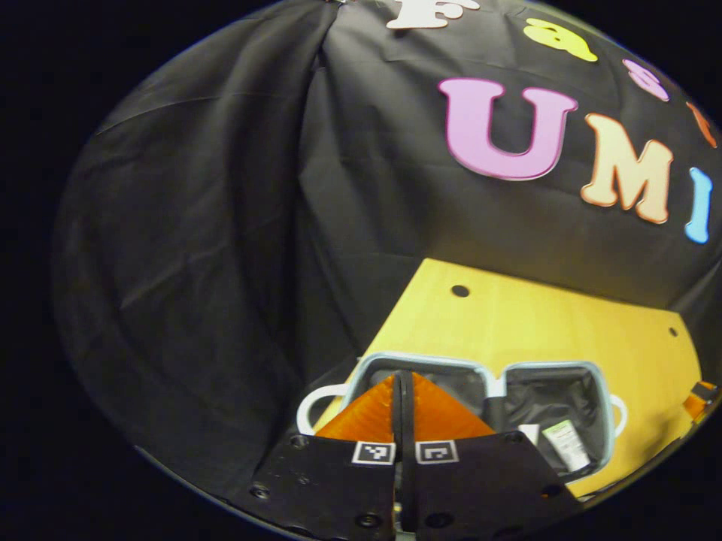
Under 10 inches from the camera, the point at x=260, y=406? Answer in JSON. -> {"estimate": false}
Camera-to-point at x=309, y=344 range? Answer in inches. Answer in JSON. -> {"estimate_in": 34.7}
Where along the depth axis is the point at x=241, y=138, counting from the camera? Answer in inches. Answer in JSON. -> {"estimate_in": 16.4}
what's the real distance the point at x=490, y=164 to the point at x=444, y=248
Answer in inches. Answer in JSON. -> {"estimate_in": 12.4}
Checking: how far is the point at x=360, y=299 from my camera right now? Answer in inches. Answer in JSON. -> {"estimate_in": 36.8}
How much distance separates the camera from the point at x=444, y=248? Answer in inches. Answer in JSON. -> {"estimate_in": 26.8}
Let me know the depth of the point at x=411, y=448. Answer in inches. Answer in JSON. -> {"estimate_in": 2.6}
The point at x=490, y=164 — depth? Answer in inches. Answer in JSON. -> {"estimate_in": 18.0}
